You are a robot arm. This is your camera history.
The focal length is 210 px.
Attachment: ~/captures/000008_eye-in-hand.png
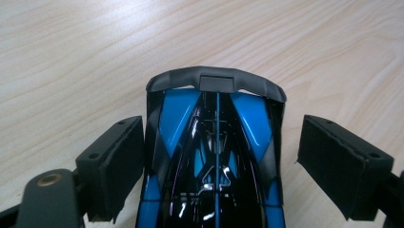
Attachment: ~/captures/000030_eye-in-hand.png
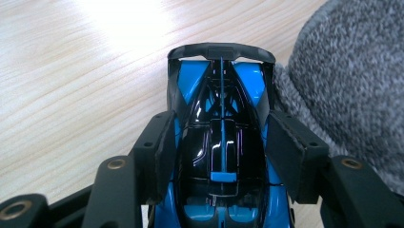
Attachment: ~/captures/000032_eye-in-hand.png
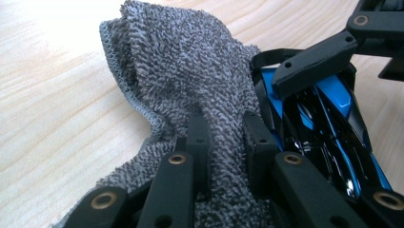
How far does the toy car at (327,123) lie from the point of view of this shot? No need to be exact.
11 cm

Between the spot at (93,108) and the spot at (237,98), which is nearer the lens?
the spot at (237,98)

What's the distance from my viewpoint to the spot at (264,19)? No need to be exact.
19 cm

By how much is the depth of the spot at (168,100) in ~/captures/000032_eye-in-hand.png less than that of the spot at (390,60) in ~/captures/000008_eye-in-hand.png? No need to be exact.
8 cm

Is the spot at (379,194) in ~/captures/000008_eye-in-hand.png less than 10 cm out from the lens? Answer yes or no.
yes

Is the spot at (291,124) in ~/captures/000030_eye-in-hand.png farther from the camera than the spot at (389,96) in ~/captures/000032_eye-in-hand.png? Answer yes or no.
no

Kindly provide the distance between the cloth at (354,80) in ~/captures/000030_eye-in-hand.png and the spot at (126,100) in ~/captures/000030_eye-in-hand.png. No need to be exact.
14 cm

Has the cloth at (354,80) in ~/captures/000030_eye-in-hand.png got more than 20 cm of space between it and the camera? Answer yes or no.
no

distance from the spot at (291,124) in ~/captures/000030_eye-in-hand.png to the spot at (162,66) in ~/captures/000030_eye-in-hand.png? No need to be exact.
12 cm

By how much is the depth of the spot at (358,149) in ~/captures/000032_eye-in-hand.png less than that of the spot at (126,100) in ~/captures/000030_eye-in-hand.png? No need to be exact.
5 cm

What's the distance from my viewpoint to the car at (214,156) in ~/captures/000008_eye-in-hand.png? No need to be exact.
8 cm

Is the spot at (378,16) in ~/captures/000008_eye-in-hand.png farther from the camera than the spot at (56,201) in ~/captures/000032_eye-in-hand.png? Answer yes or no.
yes

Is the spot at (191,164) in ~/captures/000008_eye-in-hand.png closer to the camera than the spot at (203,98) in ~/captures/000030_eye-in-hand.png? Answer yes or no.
yes

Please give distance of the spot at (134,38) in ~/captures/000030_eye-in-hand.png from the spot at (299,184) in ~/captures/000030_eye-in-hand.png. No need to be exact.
18 cm

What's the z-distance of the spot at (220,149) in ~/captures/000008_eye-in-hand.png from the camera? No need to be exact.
8 cm

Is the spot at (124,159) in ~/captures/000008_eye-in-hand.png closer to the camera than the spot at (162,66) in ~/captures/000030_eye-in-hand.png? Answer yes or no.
yes

